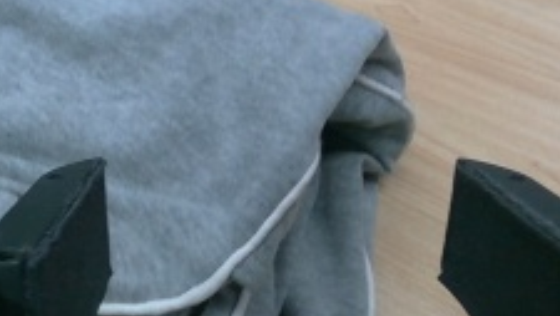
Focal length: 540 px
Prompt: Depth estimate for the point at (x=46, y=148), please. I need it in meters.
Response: 0.147 meters

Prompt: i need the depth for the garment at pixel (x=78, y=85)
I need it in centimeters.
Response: 16.7 centimeters

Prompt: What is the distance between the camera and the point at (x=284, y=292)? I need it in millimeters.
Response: 163 millimeters

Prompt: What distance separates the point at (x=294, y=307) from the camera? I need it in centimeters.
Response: 16.3 centimeters

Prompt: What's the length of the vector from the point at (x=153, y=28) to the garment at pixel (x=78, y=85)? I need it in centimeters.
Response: 3.1 centimeters

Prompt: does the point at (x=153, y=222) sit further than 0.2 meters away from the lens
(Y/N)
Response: N

